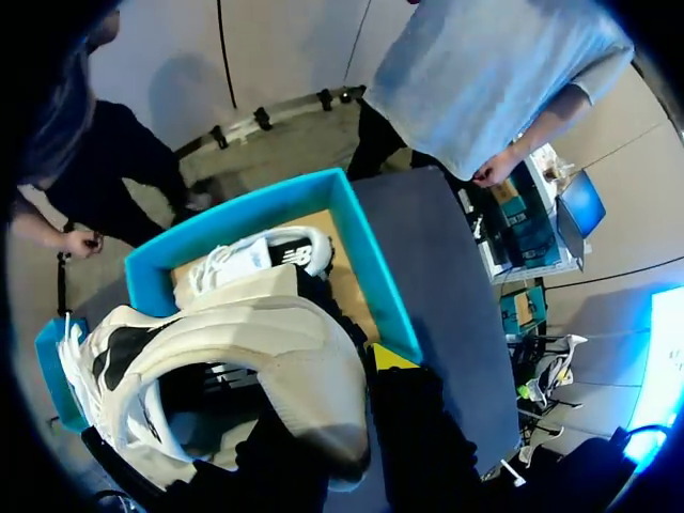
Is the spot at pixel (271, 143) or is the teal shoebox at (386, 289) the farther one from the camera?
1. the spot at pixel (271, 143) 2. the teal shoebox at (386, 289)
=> 1. the spot at pixel (271, 143)
